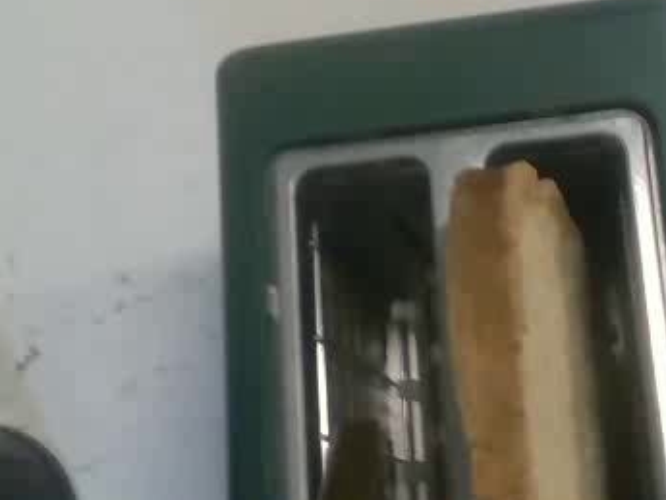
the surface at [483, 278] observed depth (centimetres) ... 23.0
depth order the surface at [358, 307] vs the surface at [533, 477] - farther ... surface at [358, 307]
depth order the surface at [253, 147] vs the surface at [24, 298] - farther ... surface at [24, 298]
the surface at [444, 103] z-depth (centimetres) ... 29.3
